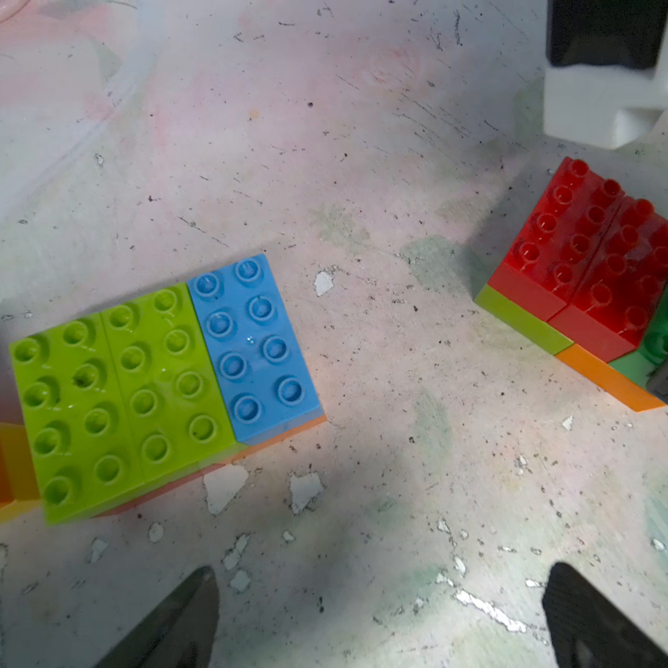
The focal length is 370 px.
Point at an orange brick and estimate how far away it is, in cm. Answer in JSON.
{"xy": [574, 355], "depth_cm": 17.7}
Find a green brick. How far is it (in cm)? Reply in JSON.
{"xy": [492, 300], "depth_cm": 18.1}
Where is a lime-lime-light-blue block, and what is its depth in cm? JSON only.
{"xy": [255, 351], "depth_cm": 13.9}
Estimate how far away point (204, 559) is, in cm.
15.5
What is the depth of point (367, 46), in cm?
22.7
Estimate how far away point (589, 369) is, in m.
0.18
